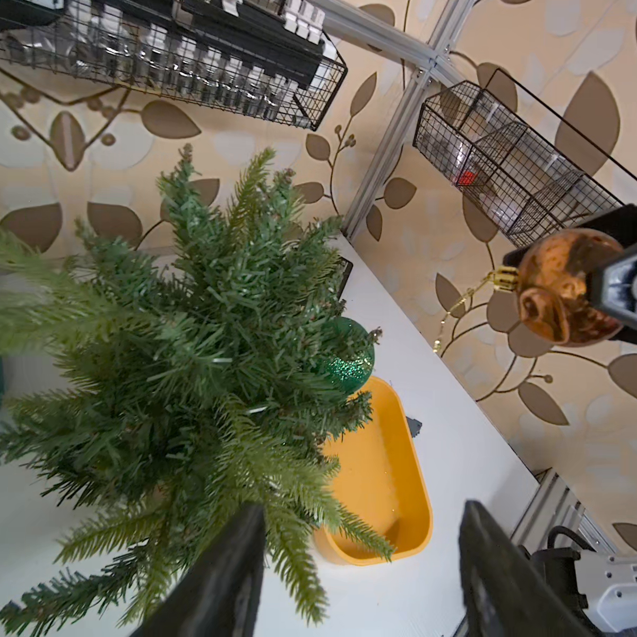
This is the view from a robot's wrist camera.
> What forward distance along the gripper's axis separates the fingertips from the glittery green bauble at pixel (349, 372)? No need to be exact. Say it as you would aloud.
One hundred thirty-eight millimetres
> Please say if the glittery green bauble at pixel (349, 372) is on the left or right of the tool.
Left
